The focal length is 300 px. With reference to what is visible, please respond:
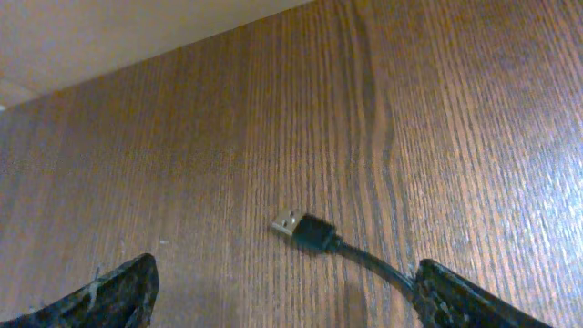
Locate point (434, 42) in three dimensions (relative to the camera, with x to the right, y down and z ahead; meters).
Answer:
(0.077, -0.064, 0.156)

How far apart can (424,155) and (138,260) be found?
0.408 feet

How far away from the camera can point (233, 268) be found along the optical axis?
0.517ft

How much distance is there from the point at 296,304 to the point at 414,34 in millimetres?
155

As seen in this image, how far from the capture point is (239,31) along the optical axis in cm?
22.0

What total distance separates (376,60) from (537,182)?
0.315 feet

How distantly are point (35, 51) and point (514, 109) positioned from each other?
0.353 meters

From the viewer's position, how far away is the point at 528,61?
135 millimetres

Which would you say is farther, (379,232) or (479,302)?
(379,232)

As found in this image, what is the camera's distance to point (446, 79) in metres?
0.147

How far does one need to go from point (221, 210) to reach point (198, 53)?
13.1cm

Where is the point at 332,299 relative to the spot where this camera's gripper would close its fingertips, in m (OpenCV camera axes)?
(0.020, 0.027, 0.039)

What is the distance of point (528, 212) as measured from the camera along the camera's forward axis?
0.117 metres

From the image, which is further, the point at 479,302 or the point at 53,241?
the point at 53,241

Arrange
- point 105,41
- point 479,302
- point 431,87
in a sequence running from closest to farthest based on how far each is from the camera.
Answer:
point 479,302, point 431,87, point 105,41

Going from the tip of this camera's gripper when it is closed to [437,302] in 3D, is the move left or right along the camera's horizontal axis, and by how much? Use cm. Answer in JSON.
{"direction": "right", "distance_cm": 4.1}

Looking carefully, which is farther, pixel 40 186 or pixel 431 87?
pixel 40 186

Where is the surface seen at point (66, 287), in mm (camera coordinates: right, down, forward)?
(-153, 85, 200)

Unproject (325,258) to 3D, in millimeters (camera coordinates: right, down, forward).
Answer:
(17, 45, 141)

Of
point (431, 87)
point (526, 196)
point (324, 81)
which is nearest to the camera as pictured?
point (526, 196)

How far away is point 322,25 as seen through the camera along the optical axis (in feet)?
0.625

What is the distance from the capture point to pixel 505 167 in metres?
0.125

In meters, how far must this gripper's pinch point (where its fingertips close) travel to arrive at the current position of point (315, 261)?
0.051

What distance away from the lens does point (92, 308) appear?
0.212 feet

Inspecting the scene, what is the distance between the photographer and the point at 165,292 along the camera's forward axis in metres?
0.169

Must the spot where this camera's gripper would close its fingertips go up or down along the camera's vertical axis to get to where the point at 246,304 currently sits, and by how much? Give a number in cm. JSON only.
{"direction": "down", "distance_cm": 3.6}

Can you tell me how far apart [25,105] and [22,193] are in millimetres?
113
